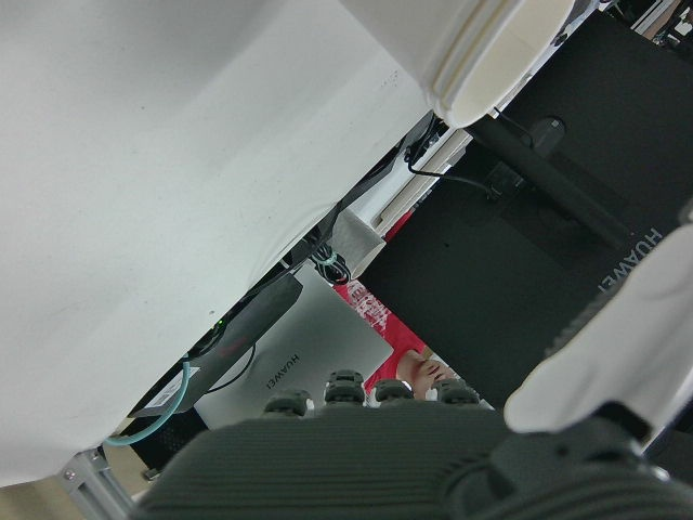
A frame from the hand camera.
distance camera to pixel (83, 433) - 452 millimeters
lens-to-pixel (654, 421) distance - 73 millimeters
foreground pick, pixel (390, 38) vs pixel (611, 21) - Pixel (390, 38)
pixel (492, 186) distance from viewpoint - 717 millimeters
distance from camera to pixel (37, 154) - 206 millimeters
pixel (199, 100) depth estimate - 257 millimeters
